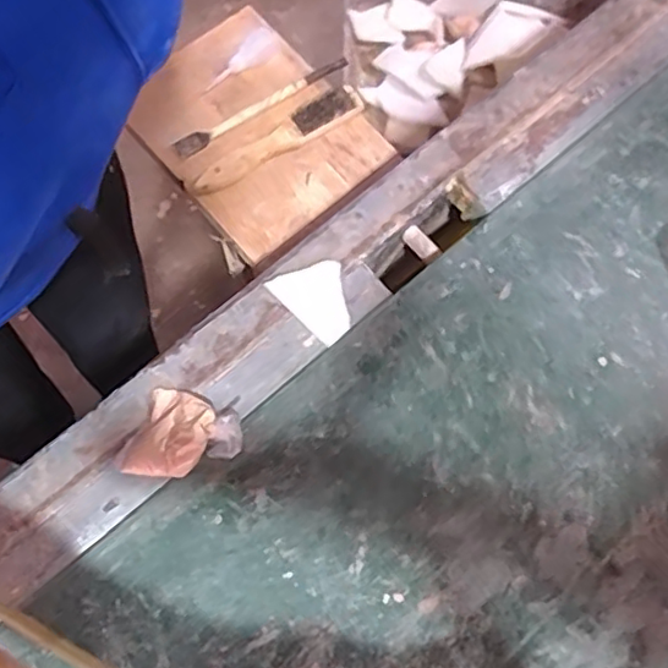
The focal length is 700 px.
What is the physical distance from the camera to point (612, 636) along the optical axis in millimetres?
493

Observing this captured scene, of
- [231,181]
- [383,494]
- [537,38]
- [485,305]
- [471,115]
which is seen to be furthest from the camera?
[537,38]

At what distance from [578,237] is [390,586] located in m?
0.32

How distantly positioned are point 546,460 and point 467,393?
75mm

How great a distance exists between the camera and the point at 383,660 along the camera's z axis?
471 mm

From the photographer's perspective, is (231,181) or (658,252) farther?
(231,181)

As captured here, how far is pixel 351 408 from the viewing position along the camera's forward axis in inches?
20.75

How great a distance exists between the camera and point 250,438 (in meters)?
0.51

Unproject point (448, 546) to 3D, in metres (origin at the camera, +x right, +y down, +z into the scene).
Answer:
(0.081, 0.153, 0.500)

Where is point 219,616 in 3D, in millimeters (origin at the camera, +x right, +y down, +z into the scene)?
(-79, 196, 467)

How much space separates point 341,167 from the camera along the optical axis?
72.4 centimetres

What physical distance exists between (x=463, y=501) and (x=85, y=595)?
0.28 metres

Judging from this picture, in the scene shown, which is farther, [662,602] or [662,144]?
[662,144]

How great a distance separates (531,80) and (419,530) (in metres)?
0.40

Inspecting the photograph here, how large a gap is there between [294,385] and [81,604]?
0.22 meters

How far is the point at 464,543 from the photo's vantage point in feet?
1.65

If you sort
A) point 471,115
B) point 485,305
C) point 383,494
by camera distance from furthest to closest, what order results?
point 471,115 → point 485,305 → point 383,494

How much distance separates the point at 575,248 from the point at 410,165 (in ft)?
0.49

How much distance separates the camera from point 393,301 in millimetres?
557

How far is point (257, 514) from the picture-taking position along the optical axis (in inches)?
19.16

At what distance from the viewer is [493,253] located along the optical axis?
577 mm

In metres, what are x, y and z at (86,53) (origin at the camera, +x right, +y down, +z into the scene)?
(-0.091, -0.102, 0.254)

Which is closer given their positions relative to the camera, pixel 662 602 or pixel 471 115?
pixel 662 602
